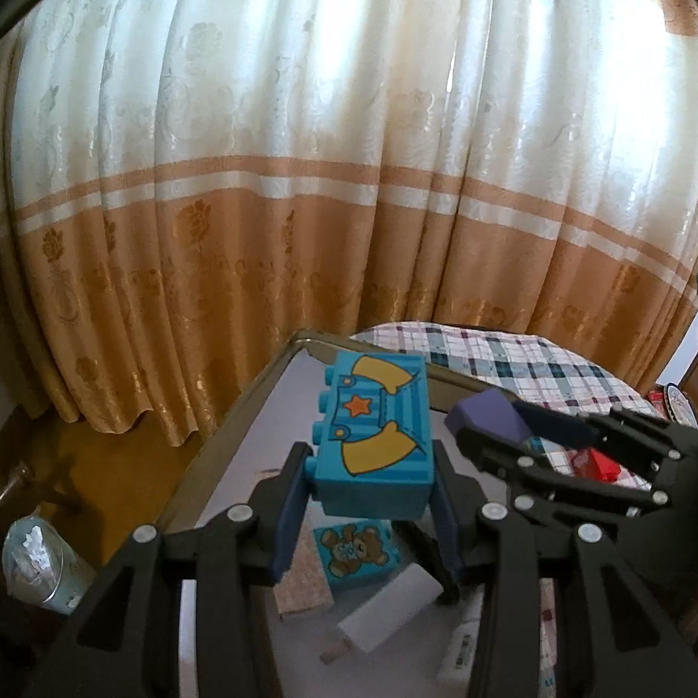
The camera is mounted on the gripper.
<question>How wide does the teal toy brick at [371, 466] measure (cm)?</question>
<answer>4.1 centimeters</answer>
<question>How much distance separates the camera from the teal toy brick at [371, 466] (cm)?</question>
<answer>10.1 centimeters</answer>
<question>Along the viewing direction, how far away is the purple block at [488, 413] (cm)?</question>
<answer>17.2 centimeters</answer>
